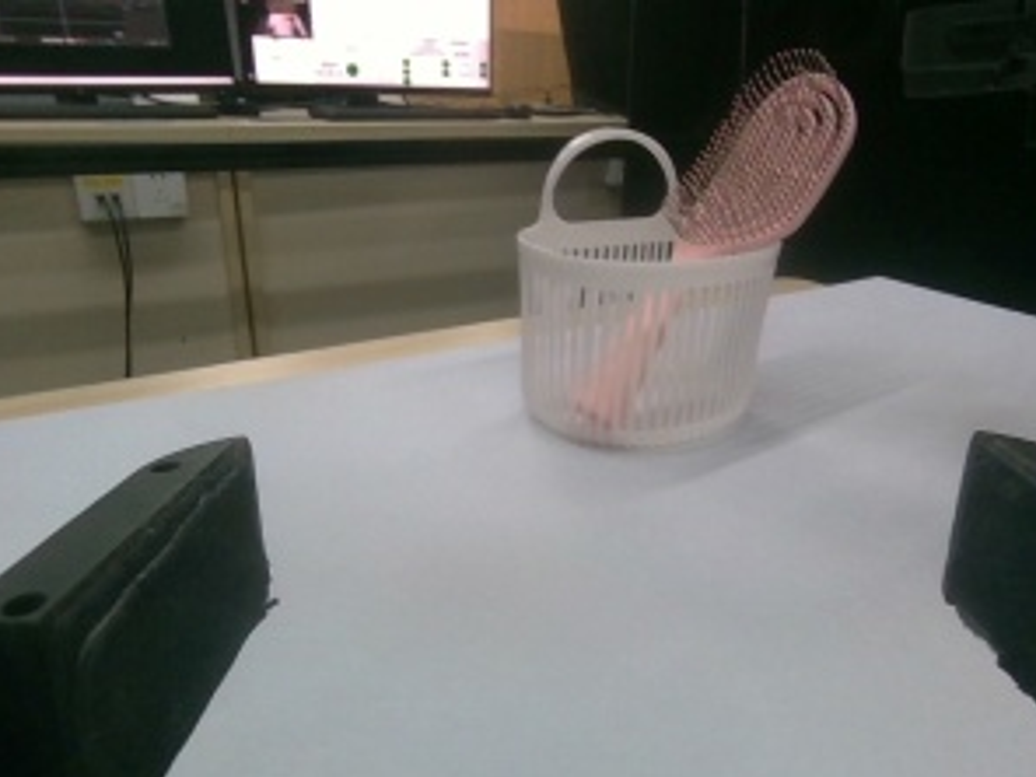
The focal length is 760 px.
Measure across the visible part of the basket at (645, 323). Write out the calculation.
True size ≈ 12.2 cm
Opposite edges: (519, 269), (763, 317)
Apparent size = √((763 - 519)² + (317 - 269)²) = 249 px
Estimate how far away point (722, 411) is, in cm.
38.0
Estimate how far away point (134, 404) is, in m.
0.396
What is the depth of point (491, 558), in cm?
28.6
